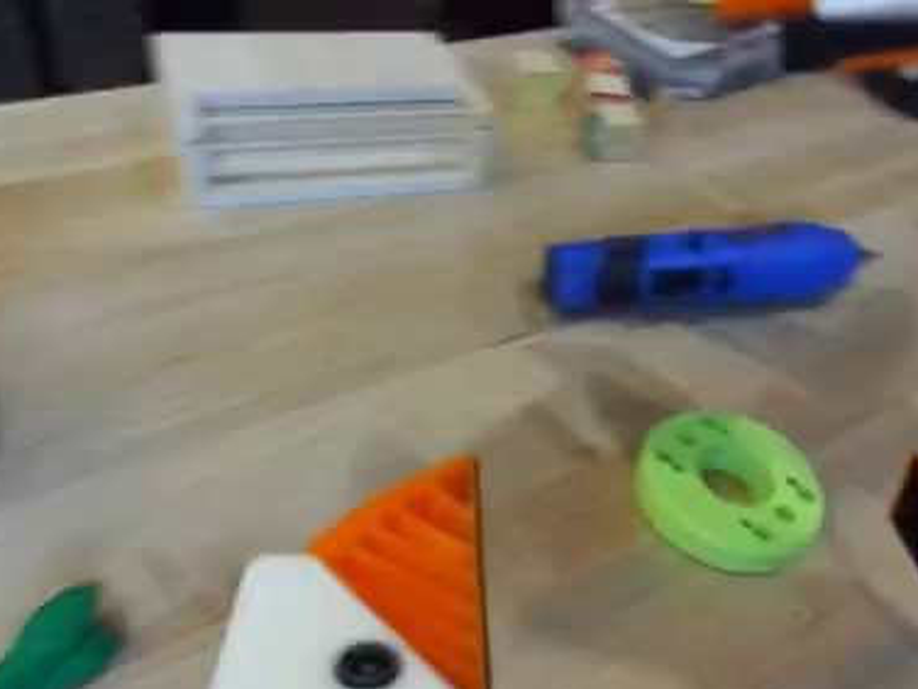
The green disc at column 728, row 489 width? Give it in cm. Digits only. 8.7
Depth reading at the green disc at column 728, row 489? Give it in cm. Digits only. 43.7
